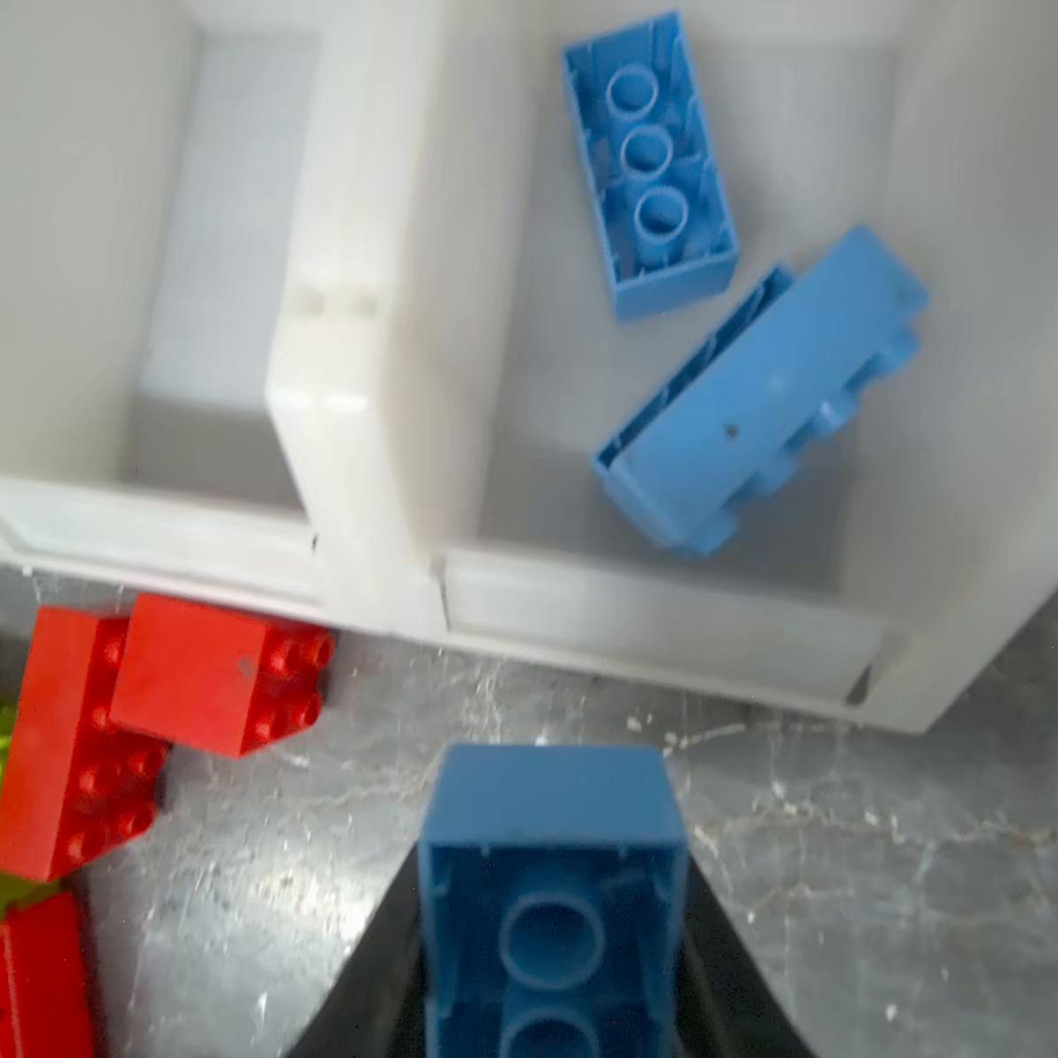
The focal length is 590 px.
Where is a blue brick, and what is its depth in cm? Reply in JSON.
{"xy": [629, 75], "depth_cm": 15.0}
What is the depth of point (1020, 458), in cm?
9.0
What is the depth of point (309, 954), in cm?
17.0
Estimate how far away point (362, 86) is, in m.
0.098
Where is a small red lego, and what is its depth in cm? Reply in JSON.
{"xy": [219, 670], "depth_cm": 14.7}
